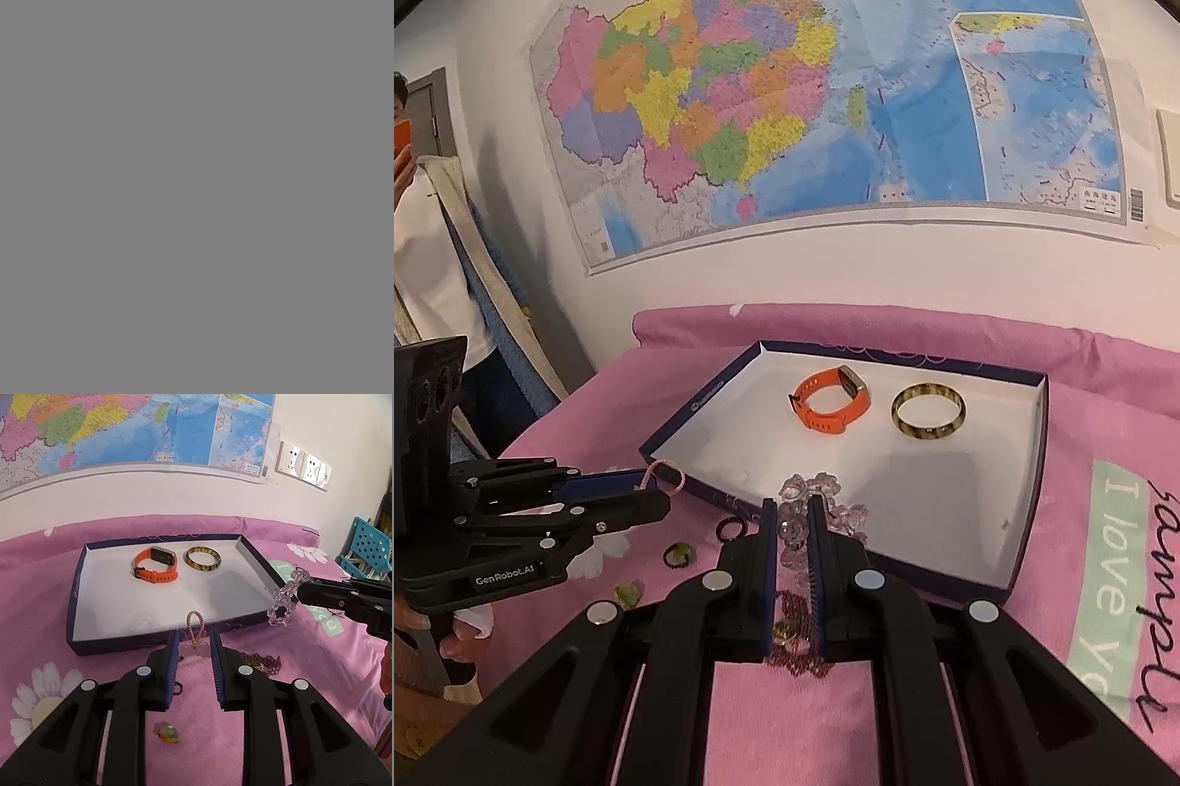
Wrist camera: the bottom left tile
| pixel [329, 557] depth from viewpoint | 45 cm |
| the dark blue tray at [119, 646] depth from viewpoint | 17 cm |
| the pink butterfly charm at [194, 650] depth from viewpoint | 12 cm |
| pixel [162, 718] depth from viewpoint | 14 cm |
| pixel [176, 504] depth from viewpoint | 35 cm |
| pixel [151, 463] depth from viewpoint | 28 cm |
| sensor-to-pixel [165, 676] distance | 8 cm |
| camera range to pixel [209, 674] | 18 cm |
